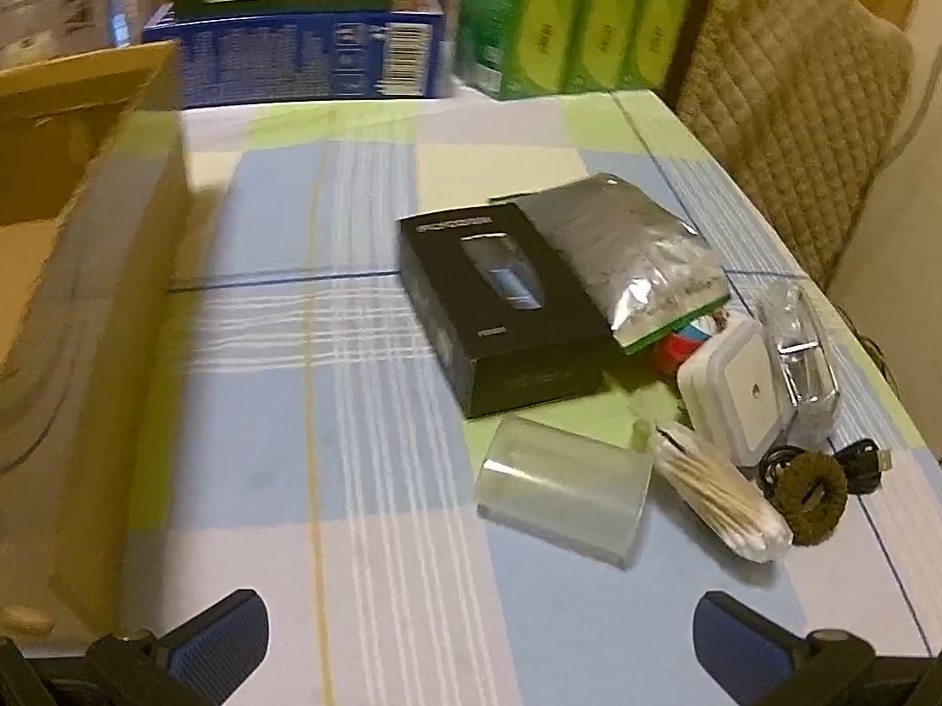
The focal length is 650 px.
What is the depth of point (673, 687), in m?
0.26
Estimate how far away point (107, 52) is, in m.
0.31
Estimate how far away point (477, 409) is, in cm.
32.6
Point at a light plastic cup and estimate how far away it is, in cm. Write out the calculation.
Pixel: (574, 490)
Endpoints: (482, 466), (641, 512)
Size in the image = sqrt((641 - 482)^2 + (512 - 466)^2) = 166 px
Actual size ≈ 7.4 cm
Depth = focal length * actual size / size in the image = 650 * 7.4 / 166 = 29.0 cm
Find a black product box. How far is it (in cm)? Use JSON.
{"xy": [516, 334], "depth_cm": 31.3}
